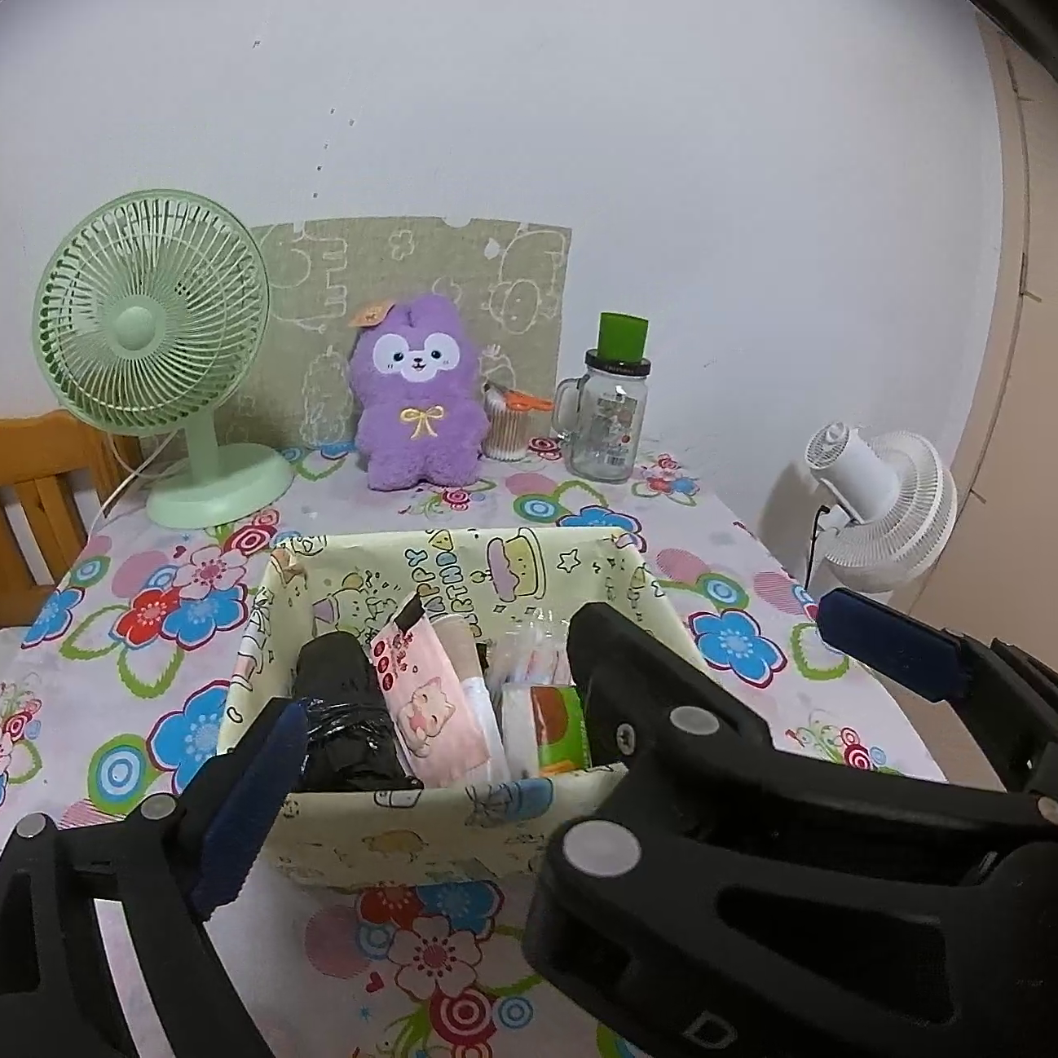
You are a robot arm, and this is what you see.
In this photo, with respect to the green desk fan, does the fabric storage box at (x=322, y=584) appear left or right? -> right
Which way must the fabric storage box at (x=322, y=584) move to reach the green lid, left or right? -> right
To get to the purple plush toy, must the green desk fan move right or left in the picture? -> right
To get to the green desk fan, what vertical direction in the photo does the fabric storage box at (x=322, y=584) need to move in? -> up
